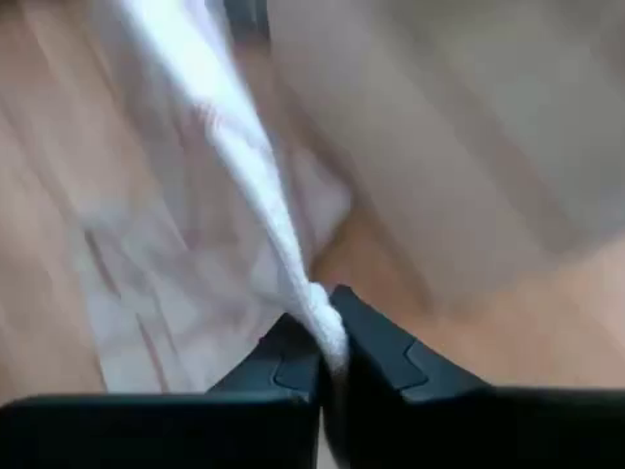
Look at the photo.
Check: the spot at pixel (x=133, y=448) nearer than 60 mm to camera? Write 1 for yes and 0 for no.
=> 1
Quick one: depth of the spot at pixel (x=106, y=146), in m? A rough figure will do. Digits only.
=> 0.40
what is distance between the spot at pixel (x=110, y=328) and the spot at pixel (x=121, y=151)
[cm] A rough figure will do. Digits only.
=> 17
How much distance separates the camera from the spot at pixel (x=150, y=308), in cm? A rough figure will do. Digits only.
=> 35
